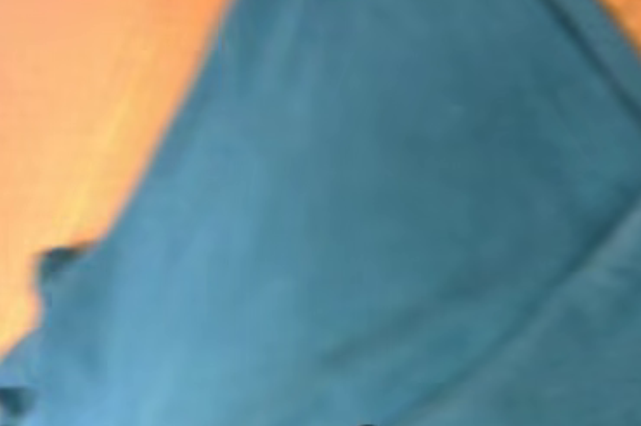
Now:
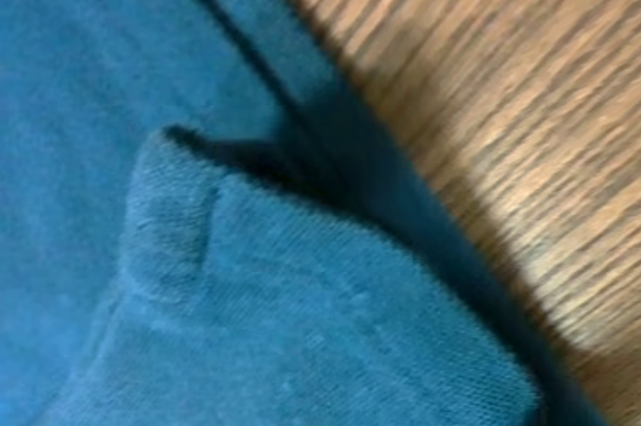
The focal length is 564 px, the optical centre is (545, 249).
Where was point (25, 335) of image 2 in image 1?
[433, 393]
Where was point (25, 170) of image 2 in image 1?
[471, 295]
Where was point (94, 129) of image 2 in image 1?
[523, 278]
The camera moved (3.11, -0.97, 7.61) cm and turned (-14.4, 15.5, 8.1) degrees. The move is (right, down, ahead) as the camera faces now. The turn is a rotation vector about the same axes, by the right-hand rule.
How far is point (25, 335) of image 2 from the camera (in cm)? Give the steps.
In image 1: (433, 393)
Lens distortion: too large to triangulate
Estimated depth ≈ 14.3 cm
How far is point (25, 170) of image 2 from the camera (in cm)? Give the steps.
In image 1: (471, 295)
Lens distortion: too large to triangulate
Estimated depth ≈ 12.7 cm
